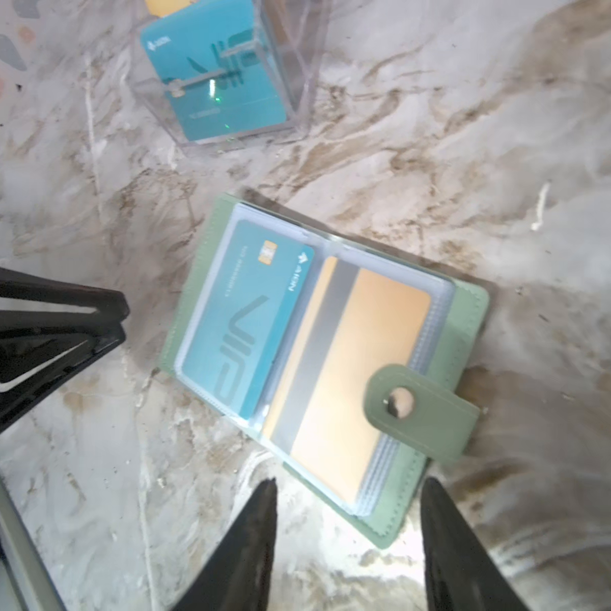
### From the camera's own point of view, is the card holder at pixel column 449, row 342 toward its left or right?
[A] left
[B] right
B

### If this photo were printed on thin paper and viewed from the printed side, on which side would the card holder at pixel column 449, row 342 be: right or left?
[A] right
[B] left
A

